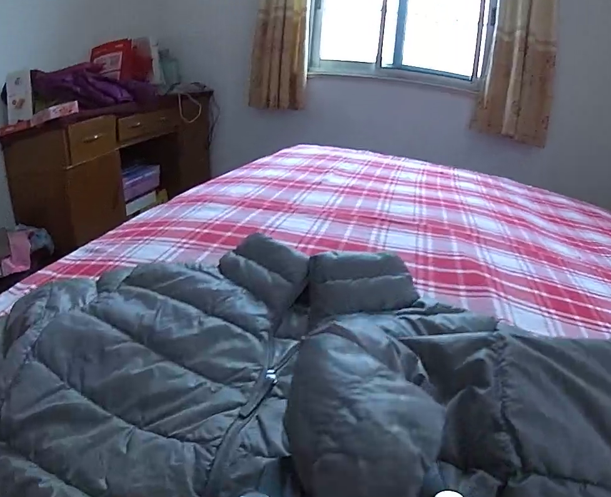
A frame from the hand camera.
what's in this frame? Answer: A bedroom with a grey puffer jacket lying on a bed with a red and white plaid cover, plus a cluttered wooden desk and a curtained window behind it.
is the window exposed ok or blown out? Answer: Blown out, mostly white
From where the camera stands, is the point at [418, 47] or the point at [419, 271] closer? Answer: The point at [419, 271].
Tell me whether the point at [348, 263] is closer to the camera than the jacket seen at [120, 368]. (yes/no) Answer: No.
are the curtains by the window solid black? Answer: No, they're tan with a pattern
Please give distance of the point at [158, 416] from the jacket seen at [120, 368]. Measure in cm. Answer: Approx. 5.5cm.
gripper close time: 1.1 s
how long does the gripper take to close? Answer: 1.1 s
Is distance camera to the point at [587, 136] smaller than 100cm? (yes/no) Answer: No.
